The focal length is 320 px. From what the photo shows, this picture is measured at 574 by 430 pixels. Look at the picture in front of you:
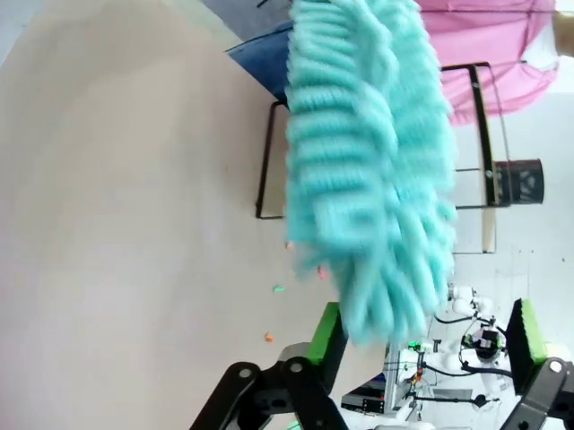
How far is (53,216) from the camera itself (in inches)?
10.35

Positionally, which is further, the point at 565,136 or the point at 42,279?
the point at 565,136

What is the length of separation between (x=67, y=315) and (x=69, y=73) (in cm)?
26.1

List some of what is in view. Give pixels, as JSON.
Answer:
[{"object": "duster", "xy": [368, 171]}]

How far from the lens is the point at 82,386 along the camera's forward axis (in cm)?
27.2

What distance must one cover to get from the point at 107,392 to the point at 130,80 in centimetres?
39.2

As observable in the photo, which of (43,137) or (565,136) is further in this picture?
(565,136)

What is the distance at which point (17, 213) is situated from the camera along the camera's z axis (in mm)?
220

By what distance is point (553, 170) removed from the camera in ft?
6.444

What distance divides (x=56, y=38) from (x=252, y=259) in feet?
1.490

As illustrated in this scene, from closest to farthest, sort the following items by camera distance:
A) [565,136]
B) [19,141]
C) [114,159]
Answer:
1. [19,141]
2. [114,159]
3. [565,136]

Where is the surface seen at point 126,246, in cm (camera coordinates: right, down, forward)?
(-21.0, 1.9, 36.9)

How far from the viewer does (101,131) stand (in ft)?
1.054

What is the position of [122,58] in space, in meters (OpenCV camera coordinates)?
(-0.221, -0.224, 0.336)

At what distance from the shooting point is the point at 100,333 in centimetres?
31.4

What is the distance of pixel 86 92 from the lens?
0.956 ft

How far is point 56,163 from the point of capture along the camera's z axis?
265 mm

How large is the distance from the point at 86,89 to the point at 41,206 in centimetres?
14.4
